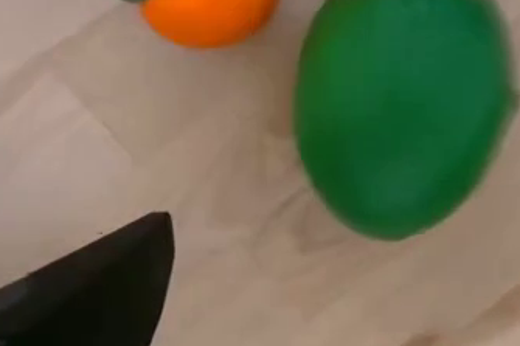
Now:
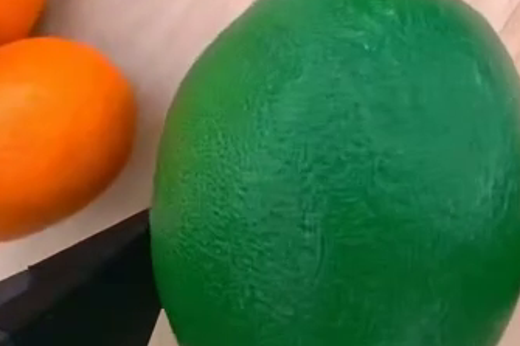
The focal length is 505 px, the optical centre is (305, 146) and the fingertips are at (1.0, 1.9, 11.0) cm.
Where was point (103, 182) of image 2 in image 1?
[255, 29]
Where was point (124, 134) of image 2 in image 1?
[270, 7]
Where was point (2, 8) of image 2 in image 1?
out of view
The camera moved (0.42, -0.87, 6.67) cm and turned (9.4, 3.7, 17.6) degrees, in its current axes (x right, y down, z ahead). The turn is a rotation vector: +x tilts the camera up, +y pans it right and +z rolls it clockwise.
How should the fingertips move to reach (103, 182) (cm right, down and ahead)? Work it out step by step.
Same point in image 1: (255, 29)
Lens distortion: small
Corrected for the turn = (255, 29) rotated by (-9.4, -3.7, -17.6) degrees = (203, 137)
Shift in x = 203 − 103 = 100 px
Pixels from centre = 203 − 305 = -102 px
Depth = (focal length × move right − pixels from centre × move ahead) ÷ shift = (505 × 0.42 − (-102) × 6.67) ÷ 100 = (212.1 − (-680.34)) ÷ 100 = 892.44 ÷ 100 = 8.9 cm
Right of the camera = (x − centre x) × depth ÷ focal length = (103 − 305) × 8.9 ÷ 505 = -3.6 cm
Down from the camera = (y − centre y) × depth ÷ focal length = (182 − 146) × 8.9 ÷ 505 = 0.6 cm
From the fingertips = (right, down, depth) − fingertips = (-3.6, 0.6, 8.9) − (1.0, 1.9, 11.0) = (-4.6, -1.3, -2.1) cm
Would the fingertips close on that exact spot? no
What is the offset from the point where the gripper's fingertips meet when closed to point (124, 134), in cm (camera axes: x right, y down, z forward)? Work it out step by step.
Same point in image 1: (270, 7)
Lens distortion: small
Corrected for the turn = (270, 7) rotated by (-9.4, -3.7, -17.6) degrees = (212, 112)
Shift in x = 212 − 124 = 88 px
Pixels from centre = 212 − 305 = -93 px
Depth = (focal length × move right − pixels from centre × move ahead) ÷ shift = (505 × 0.42 − (-93) × 6.67) ÷ 88 = (212.1 − (-620.31)) ÷ 88 = 832.41 ÷ 88 = 9.5 cm
Right of the camera = (x − centre x) × depth ÷ focal length = (124 − 305) × 9.5 ÷ 505 = -3.4 cm
Down from the camera = (y − centre y) × depth ÷ focal length = (134 − 146) × 9.5 ÷ 505 = -0.2 cm
From the fingertips = (right, down, depth) − fingertips = (-3.4, -0.2, 9.5) − (1.0, 1.9, 11.0) = (-4.4, -2.1, -1.5) cm
Would the fingertips close on that exact spot? no
